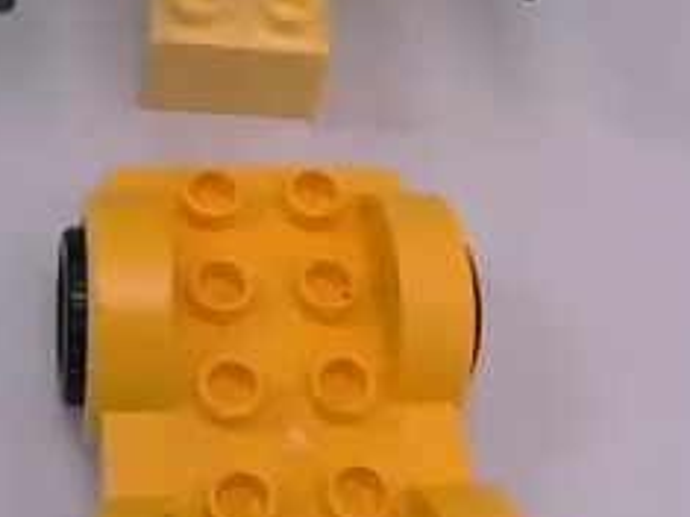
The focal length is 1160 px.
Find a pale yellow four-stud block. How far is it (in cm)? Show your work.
Location: (233, 22)
Opposite edges: (152, 3), (328, 13)
Size in the image = sqrt((328 - 152)^2 + (13 - 3)^2) = 176 px
Physical size: about 3.1 cm
Depth = focal length * physical size / size in the image = 1160 * 3.1 / 176 = 20.4 cm
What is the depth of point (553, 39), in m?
0.242
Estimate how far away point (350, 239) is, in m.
0.181
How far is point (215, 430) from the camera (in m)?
0.160
